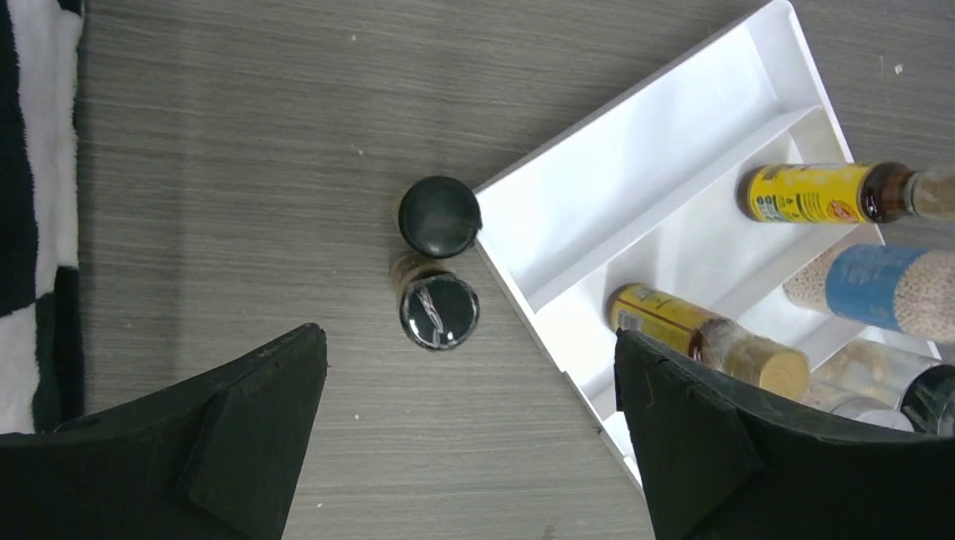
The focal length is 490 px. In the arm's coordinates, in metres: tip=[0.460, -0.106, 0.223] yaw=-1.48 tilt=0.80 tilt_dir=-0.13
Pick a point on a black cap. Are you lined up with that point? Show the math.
Black cap: at (439, 210)
Where the gripper would land if lowered straight down: (430, 291)
Offset right in the image ≈ 0.005 m
Offset up in the image ≈ 0.039 m
Image right, in the arm's axes = (cos(yaw), sin(yaw)) = (cos(-1.48), sin(-1.48)) = (0.091, -0.996)
Image up, in the arm's axes = (-sin(yaw), cos(yaw)) = (0.996, 0.091)
Move = offset right * image right + offset up * image up = 0.005 * (0.091, -0.996) + 0.039 * (0.996, 0.091) = (0.039, -0.001) m
Target = tip + move = (0.460, -0.106) + (0.039, -0.001) = (0.499, -0.107) m
Distance to move = sqrt(0.039^2 + (-0.001)^2) = 0.039 m
Lined up (within 0.02 m)? 0.039 >= 0.02, so no
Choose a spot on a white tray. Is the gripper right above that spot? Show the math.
White tray: at (612, 213)
Where the gripper would land if lowered straight down: (430, 291)
Offset right in the image ≈ 0.149 m
Offset up in the image ≈ 0.041 m
Image right, in the arm's axes = (cos(yaw), sin(yaw)) = (cos(-1.48), sin(-1.48)) = (0.091, -0.996)
Image up, in the arm's axes = (-sin(yaw), cos(yaw)) = (0.996, 0.091)
Move = offset right * image right + offset up * image up = 0.149 * (0.091, -0.996) + 0.041 * (0.996, 0.091) = (0.054, -0.145) m
Target = tip + move = (0.460, -0.106) + (0.054, -0.145) = (0.514, -0.251) m
Distance to move = sqrt(0.054^2 + (-0.145)^2) = 0.155 m
Lined up (within 0.02 m)? 0.155 >= 0.02, so no
